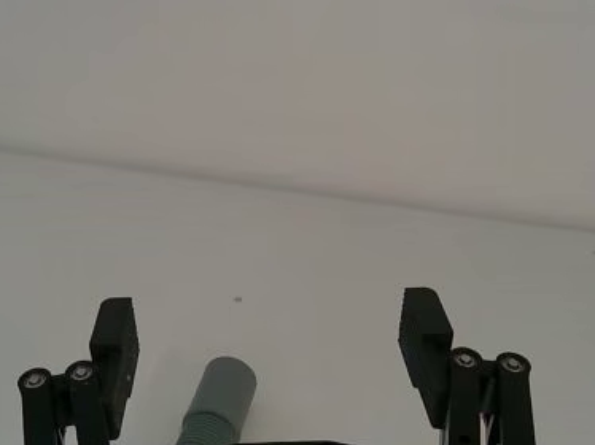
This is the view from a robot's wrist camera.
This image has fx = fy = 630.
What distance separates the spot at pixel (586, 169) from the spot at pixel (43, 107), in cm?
54.5

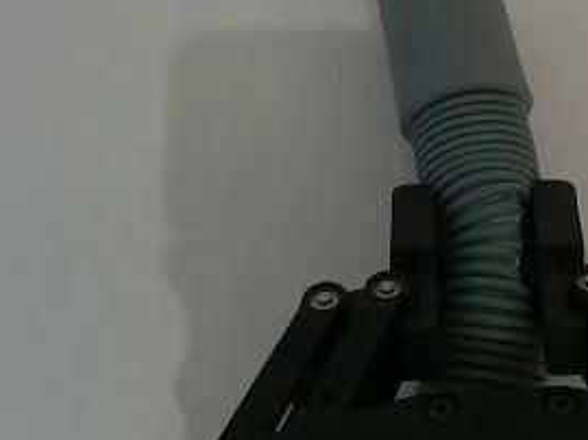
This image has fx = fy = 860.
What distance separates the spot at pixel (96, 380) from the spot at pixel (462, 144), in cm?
8.7

